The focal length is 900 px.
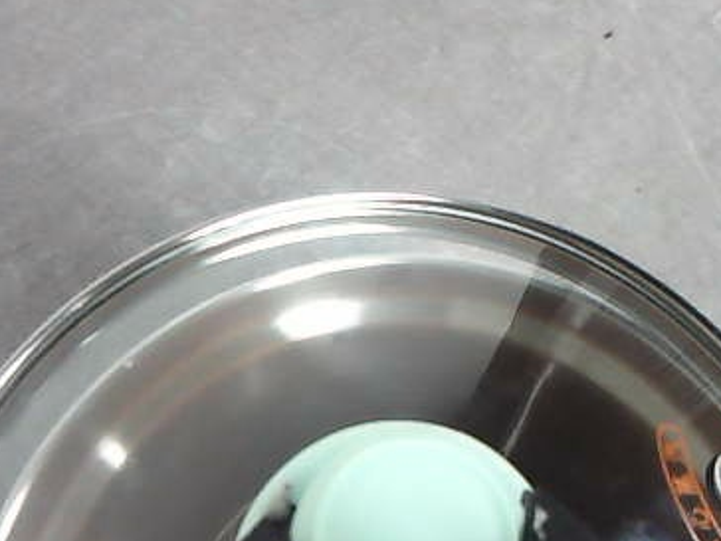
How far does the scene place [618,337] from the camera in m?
0.178

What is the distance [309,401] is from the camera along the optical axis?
178 millimetres

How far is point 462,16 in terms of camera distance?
43.6 cm

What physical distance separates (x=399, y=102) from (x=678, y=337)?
0.253 meters

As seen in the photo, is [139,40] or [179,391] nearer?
[179,391]

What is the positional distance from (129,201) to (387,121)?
0.116 metres

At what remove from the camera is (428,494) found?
11.0cm

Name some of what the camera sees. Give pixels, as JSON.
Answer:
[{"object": "clear glass lid", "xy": [161, 431]}]

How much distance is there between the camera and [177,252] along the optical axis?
0.578 feet

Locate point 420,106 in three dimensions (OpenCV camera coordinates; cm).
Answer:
(2.7, -7.4, 40.7)

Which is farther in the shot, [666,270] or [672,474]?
[666,270]

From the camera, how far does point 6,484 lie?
155 mm

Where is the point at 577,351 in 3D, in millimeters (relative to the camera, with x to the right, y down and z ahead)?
(44, 16, 179)

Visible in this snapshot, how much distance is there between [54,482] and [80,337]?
0.026 m

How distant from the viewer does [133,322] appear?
0.171m

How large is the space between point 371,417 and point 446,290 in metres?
0.030

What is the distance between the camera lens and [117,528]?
0.160 m

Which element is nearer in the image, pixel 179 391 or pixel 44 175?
pixel 179 391
